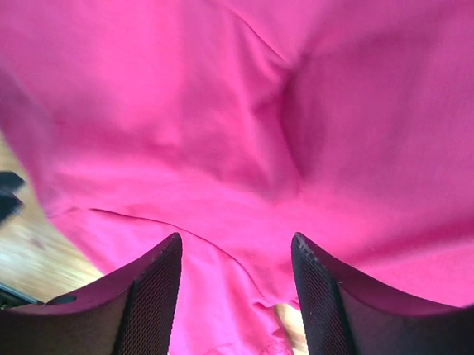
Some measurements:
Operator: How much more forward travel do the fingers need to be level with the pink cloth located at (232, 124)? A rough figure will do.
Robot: 2 inches
